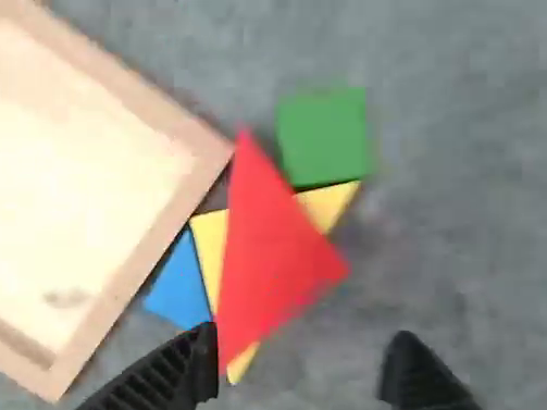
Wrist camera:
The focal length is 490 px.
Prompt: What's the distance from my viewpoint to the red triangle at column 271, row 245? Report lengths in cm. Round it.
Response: 20 cm

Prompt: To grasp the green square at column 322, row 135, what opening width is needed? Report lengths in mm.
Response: 41 mm

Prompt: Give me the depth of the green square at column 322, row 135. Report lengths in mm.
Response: 211 mm

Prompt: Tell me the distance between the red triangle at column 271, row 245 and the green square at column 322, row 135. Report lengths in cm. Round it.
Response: 5 cm

